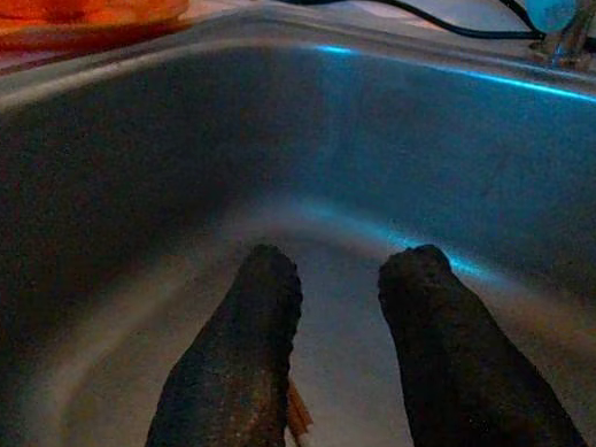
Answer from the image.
- i need the depth for point (505, 194)
- 34.0 centimeters
- What is the depth value of point (316, 253)?
- 41.0 centimeters
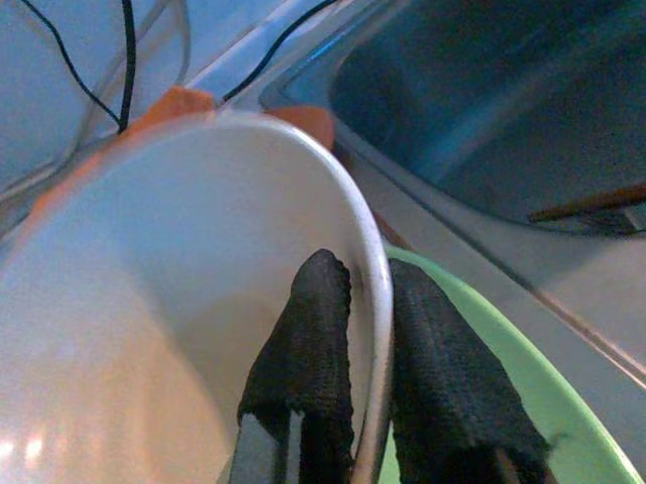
- i need the depth for the bowl at pixel (152, 301)
- 16.4 centimeters
- What is the depth value of point (222, 180)?
- 14.2 centimeters
